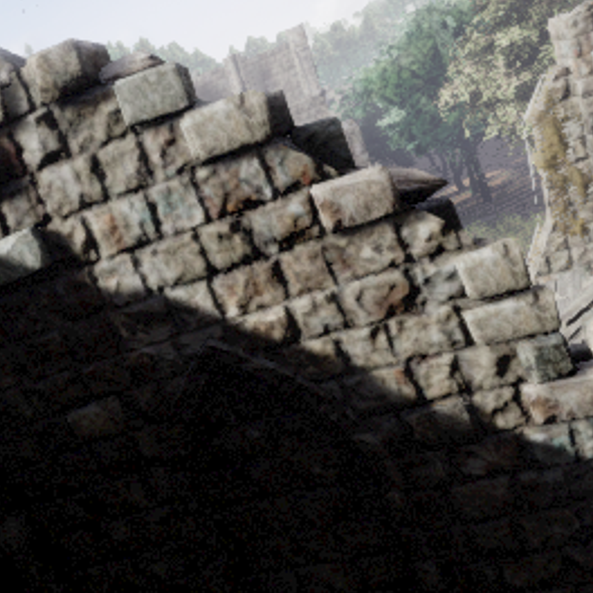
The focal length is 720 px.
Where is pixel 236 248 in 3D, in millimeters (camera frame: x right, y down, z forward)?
(-528, -404, 5950)

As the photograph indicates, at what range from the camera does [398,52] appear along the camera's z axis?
35.5 meters

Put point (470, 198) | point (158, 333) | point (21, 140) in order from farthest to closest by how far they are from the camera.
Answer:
point (470, 198) > point (158, 333) > point (21, 140)

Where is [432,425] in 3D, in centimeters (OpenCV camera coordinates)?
(109, 109, 631)

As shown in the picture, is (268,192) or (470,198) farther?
(470,198)

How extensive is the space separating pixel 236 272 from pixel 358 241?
3.32ft

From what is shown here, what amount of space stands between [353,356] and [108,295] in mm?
2156

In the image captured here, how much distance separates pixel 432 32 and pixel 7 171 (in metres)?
32.8

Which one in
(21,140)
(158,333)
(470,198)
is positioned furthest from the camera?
(470,198)

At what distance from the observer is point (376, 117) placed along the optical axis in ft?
165

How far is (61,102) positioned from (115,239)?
118cm

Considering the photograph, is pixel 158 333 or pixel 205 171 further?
pixel 158 333

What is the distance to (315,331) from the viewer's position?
241 inches

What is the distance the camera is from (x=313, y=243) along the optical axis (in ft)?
19.5

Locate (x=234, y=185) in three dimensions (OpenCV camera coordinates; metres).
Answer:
(-0.53, -0.90, 5.79)

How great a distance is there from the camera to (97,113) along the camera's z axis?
18.5 ft

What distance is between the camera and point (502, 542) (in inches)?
266

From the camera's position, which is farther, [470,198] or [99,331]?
[470,198]

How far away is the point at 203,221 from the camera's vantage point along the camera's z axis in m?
5.88

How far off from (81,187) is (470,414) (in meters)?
3.76

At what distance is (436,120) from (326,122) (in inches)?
1251

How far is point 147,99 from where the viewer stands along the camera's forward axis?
5.55m

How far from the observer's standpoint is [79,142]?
571 centimetres
